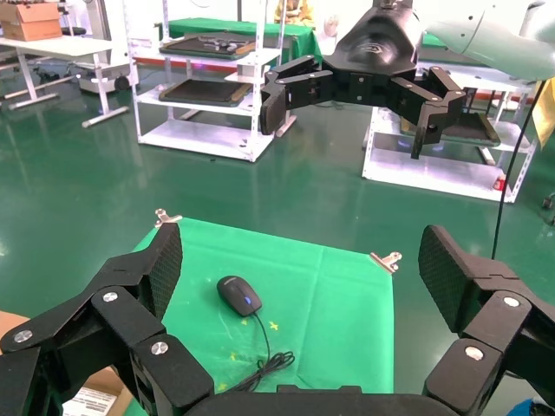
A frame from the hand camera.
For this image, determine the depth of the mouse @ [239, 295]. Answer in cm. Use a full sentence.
From the lens, the mouse @ [239, 295] is about 70.5 cm away.
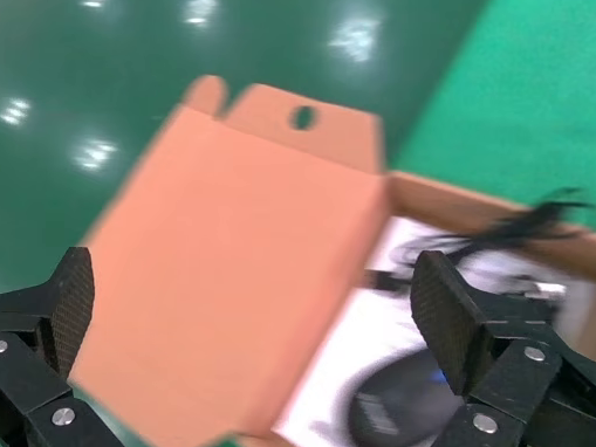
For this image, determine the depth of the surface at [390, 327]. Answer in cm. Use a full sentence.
From the lens, the surface at [390, 327] is about 41.7 cm away.
